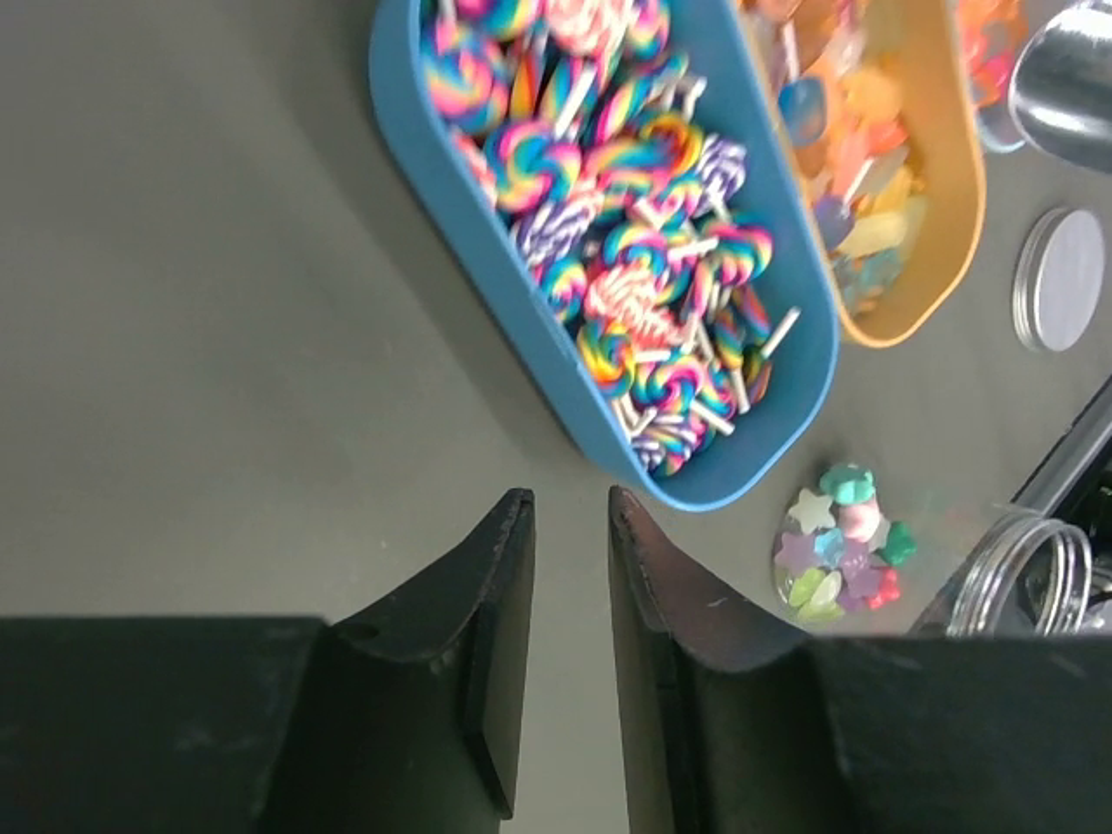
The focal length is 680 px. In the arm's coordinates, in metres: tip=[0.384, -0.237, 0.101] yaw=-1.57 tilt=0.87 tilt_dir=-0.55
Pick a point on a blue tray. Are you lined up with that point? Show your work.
Blue tray: at (723, 473)
Where the gripper would land if lowered vertically: (435, 442)
Offset right in the image ≈ 0.096 m
Offset up in the image ≈ -0.016 m
Image right, in the arm's axes = (cos(yaw), sin(yaw)) = (cos(-1.57), sin(-1.57)) = (0.001, -1.000)
Image up, in the arm's axes = (-sin(yaw), cos(yaw)) = (1.000, 0.001)
Move = offset right × image right + offset up × image up = 0.096 × (0.001, -1.000) + (-0.016) × (1.000, 0.001) = (-0.016, -0.096) m
Goal = tip + move = (0.384, -0.237) + (-0.016, -0.096) = (0.368, -0.333) m
Distance to move = √((-0.016)² + (-0.096)²) = 0.097 m
Lined up (within 0.02 m)? 0.097 ≥ 0.02, so no
